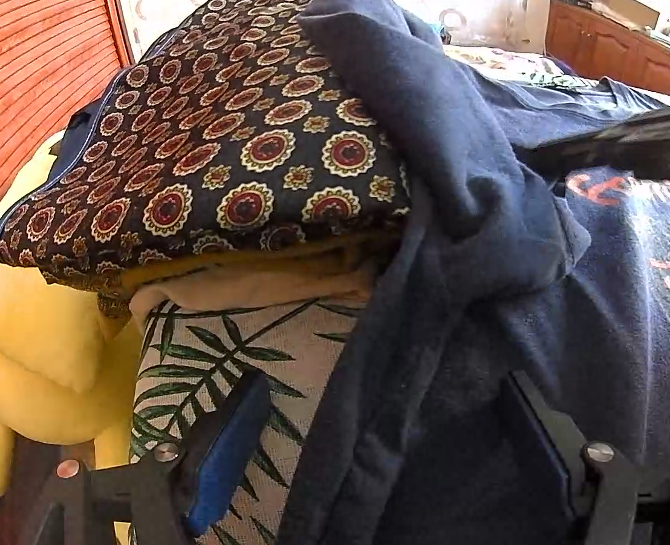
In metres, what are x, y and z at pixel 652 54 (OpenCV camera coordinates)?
(1.290, -0.961, 0.949)

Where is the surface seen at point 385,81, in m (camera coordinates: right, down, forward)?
(0.015, -0.062, 0.109)

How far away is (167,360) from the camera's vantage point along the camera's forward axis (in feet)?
0.446

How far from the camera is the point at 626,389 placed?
0.093 meters

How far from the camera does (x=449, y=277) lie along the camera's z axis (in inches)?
4.13

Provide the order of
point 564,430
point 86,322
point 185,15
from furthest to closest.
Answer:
point 185,15
point 86,322
point 564,430

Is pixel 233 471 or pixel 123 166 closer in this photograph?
pixel 233 471

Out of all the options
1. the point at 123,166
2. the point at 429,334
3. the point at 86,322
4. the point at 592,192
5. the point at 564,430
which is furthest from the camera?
the point at 86,322

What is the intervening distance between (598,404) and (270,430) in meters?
0.109

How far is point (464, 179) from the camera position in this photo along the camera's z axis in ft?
0.341

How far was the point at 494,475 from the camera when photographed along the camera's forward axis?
90mm

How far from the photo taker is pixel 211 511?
6.7 centimetres

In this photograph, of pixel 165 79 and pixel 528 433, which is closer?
pixel 528 433

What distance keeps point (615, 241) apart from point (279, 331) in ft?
0.500

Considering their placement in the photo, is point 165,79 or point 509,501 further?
point 165,79

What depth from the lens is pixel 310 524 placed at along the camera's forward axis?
0.080 metres

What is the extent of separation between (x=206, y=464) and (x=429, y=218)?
0.283 feet

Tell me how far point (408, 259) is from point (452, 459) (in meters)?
0.060

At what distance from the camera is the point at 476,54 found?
106.4 cm

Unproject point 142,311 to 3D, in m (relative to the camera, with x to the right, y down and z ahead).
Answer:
(-0.087, 0.017, 0.152)

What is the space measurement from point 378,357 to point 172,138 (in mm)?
109

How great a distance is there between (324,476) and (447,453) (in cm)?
3.7

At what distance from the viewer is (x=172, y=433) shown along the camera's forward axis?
116 mm
